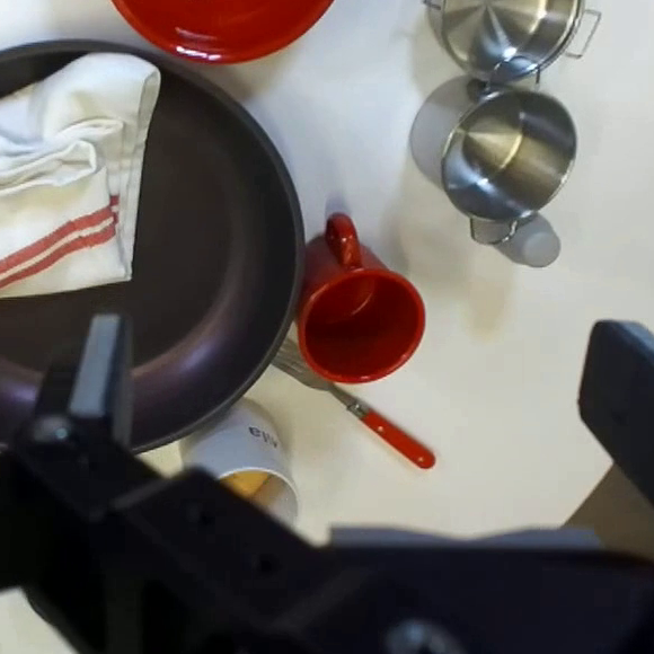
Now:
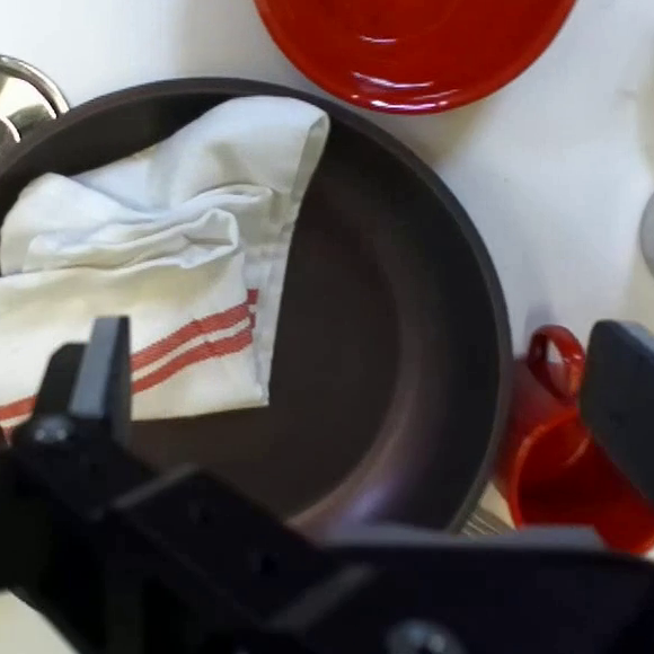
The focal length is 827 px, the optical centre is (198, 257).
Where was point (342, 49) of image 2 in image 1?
[171, 12]
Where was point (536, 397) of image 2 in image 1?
[325, 266]
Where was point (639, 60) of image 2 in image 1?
[408, 6]
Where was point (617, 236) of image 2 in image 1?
[393, 142]
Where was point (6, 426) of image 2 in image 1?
out of view
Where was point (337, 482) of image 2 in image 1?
[189, 334]
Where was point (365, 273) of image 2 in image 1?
[203, 178]
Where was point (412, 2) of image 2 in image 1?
out of view
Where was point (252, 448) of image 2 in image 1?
[123, 312]
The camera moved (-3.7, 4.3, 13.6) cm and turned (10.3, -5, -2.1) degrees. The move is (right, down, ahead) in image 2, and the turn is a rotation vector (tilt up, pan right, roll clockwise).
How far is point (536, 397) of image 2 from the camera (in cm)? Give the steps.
Same point in image 1: (325, 266)
Lens distortion: small
With the camera's turn undone = (325, 266) rotated by (-10.3, 5, 2.1) degrees = (400, 424)
Disparity in x = 400 - 536 = -136 px
Pixels from centre = 400 - 198 = 202 px
Depth = (focal length × move right - pixels from centre × move ahead) / disparity = (827 × (-3.7) - 202 × 13.6) / (-136) = (-3059.9 - 2747.2) / (-136) = -5807.1 / (-136) = 42.7 cm
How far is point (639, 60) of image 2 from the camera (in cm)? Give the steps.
Same point in image 1: (408, 6)
Lens distortion: small
With the camera's turn undone = (408, 6) rotated by (-10.3, 5, 2.1) degrees = (484, 166)
Disparity in x = 484 - 639 = -155 px
Pixels from centre = 484 - 198 = 286 px
Depth = (focal length × move right - pixels from centre × move ahead) / disparity = (827 × (-3.7) - 286 × 13.6) / (-155) = (-3059.9 - 3889.6) / (-155) = -6949.5 / (-155) = 44.8 cm
